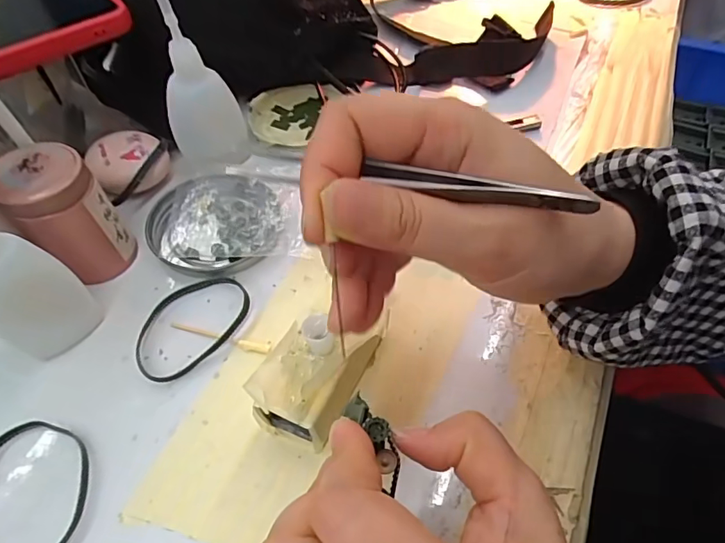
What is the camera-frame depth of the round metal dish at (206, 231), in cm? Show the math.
Edges: (145, 222), (285, 222)
Actual span across the view ≈ 8.7 cm
Span in pixels = 285 − 145 = 140 px
Focal length ≈ 500 px
Depth = focal length × actual span / span in pixels = 500 × 8.7 / 140 = 31.1 cm
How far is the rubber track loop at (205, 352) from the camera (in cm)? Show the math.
Edges: (136, 367), (241, 283)
Actual span across the view ≈ 7.4 cm
Span in pixels = √((241 − 136)² + (367 − 283)²) = 134 px
Depth = focal length × actual span / span in pixels = 500 × 7.4 / 134 = 27.6 cm
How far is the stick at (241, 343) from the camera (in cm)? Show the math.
Edges: (172, 327), (271, 349)
Actual span across the view ≈ 5.6 cm
Span in pixels = √((271 − 172)² + (349 − 327)²) = 101 px
Depth = focal length × actual span / span in pixels = 500 × 5.6 / 101 = 27.7 cm
